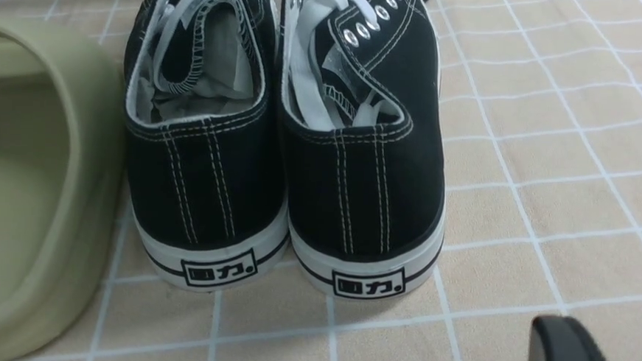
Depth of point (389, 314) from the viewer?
Maybe 27.8 cm.
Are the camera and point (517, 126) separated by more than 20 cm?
Yep
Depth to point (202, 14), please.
About 29.5 cm.
